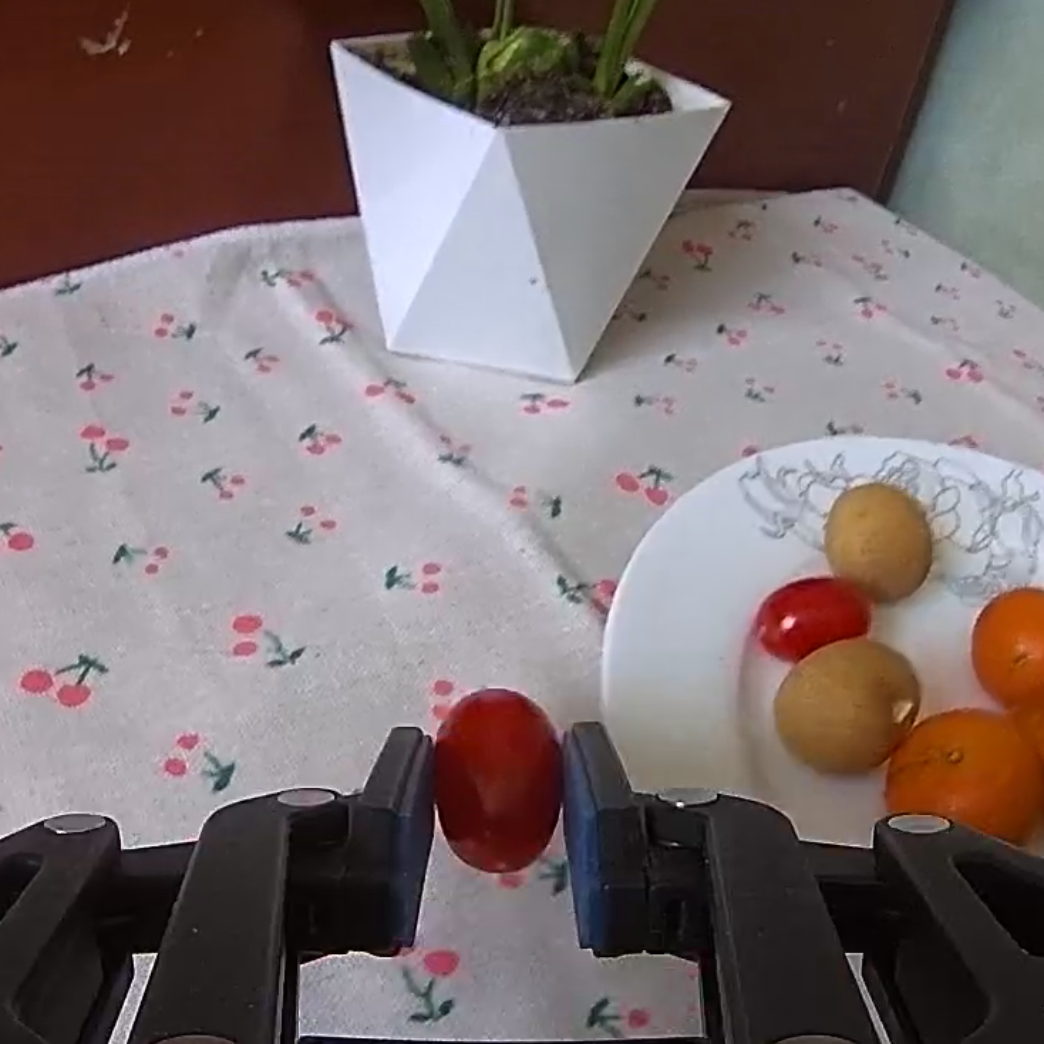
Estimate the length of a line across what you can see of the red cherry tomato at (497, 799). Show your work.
Physical size ≈ 2.6 cm
Opposite edges: (497, 689), (497, 872)
Apparent size = 872 - 689 = 183 px
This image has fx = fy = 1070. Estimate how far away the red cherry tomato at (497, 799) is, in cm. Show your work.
Distance from the camera = focal length * physical size / apparent size = 1070 * 2.6 / 183 = 15.2 cm
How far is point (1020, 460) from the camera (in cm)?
32.0
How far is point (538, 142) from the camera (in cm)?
24.9
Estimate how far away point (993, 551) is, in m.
0.268
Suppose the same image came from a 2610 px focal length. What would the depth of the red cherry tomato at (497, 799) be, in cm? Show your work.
Distance from the camera = focal length * physical size / apparent size = 2610 * 2.6 / 183 = 37.1 cm
